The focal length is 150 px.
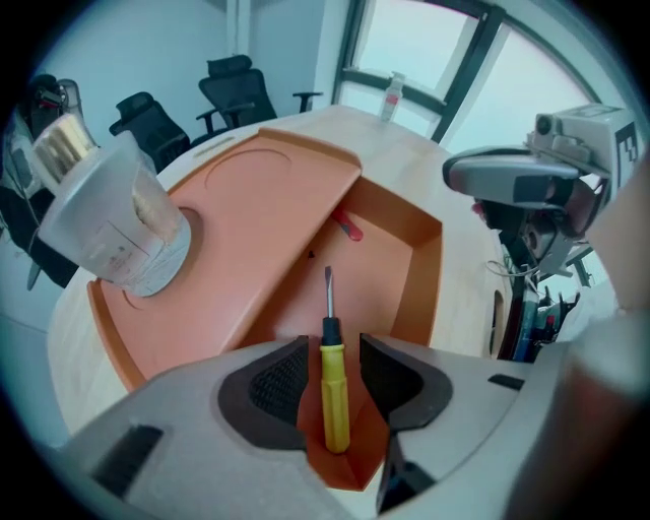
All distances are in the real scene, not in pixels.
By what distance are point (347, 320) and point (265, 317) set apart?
0.243 feet

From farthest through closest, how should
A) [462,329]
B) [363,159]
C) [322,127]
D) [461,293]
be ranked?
[322,127], [363,159], [461,293], [462,329]

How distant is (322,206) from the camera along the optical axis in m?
0.111

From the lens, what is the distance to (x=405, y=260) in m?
0.177

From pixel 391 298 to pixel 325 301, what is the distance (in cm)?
7.0

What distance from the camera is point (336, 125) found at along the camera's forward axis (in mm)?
376

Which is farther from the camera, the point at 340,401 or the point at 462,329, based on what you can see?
the point at 462,329

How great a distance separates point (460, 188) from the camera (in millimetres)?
90

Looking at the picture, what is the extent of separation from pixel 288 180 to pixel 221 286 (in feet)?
0.319

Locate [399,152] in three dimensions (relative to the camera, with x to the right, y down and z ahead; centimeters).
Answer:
(19.1, -29.4, 34.6)

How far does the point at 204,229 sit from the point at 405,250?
0.207 meters

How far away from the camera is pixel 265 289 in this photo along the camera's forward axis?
0.260 feet

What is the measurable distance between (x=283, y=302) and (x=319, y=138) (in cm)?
37.8

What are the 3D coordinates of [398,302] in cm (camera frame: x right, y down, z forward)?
(7.4, 4.4, 15.3)

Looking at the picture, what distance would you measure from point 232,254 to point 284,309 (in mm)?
69

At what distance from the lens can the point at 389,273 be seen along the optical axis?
0.165 m

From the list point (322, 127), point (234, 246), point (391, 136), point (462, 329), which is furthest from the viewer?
point (391, 136)

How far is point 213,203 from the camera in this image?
0.098 meters

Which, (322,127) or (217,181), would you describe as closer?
(217,181)

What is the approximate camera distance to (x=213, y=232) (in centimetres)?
8.8

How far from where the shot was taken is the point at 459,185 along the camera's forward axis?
3.51 inches

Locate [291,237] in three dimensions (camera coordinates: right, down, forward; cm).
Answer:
(-2.4, -1.5, 9.6)
